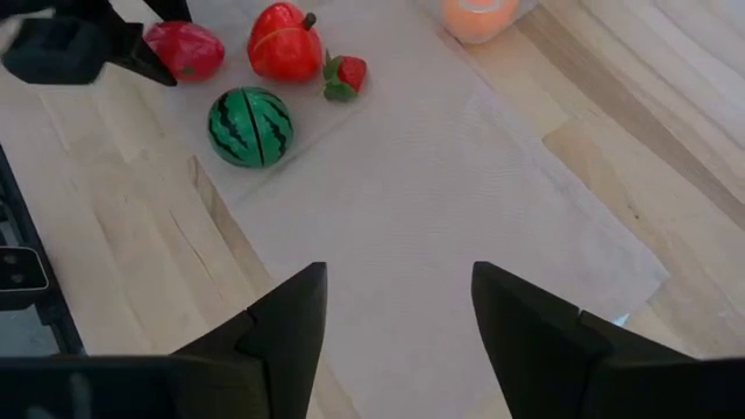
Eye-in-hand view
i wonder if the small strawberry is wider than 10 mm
Yes

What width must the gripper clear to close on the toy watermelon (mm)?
About 58 mm

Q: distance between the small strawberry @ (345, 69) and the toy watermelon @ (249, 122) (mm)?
About 86 mm

